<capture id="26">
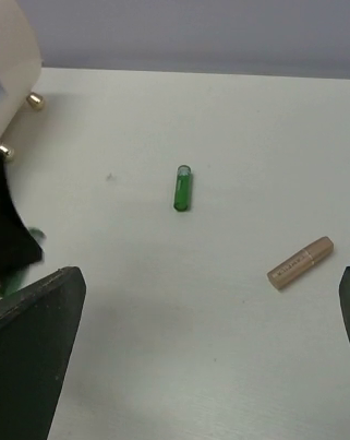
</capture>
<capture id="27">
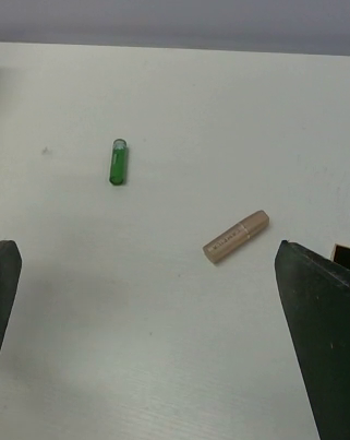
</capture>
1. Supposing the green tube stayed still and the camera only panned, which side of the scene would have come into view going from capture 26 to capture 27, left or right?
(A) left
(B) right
B
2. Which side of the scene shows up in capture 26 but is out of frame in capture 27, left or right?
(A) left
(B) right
A
